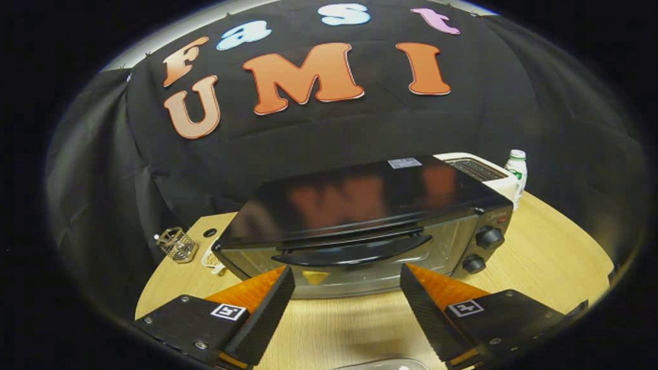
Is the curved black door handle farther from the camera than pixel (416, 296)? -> yep
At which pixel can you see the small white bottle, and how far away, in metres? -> (520, 171), 0.363 metres
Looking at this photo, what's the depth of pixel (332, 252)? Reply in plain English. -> Pixel (332, 252) sits about 0.200 metres away.
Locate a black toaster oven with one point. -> (365, 214)
